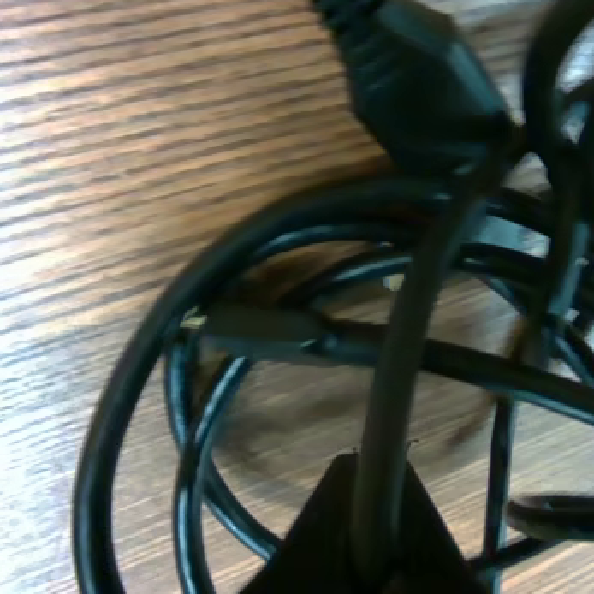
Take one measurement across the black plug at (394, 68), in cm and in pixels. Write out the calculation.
True size ≈ 1.9 cm
Opposite edges: (351, 95), (458, 29)
Apparent size = sqrt((458 - 351)^2 + (95 - 29)^2) = 126 px
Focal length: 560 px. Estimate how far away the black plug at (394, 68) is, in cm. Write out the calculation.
Distance from the camera = focal length * true size / apparent size = 560 * 1.9 / 126 = 8.4 cm
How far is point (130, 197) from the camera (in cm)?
9.1
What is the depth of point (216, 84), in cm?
8.8
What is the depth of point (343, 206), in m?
0.100
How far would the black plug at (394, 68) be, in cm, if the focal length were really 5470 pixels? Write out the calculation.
Distance from the camera = focal length * true size / apparent size = 5470 * 1.9 / 126 = 82.5 cm
